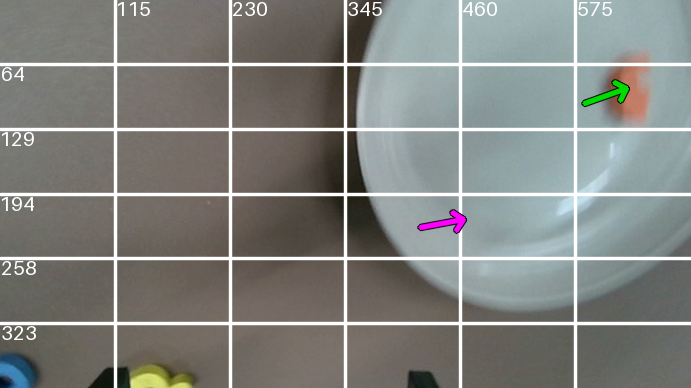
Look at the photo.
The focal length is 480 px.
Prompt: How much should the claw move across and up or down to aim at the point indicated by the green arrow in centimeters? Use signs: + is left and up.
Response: (-16.5, 10.9)

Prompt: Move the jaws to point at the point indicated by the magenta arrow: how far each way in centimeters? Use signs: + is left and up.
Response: (-9.2, 4.4)

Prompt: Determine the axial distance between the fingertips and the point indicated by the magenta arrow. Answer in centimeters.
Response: 8.5

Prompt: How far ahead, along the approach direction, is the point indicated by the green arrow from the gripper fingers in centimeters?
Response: 7.4

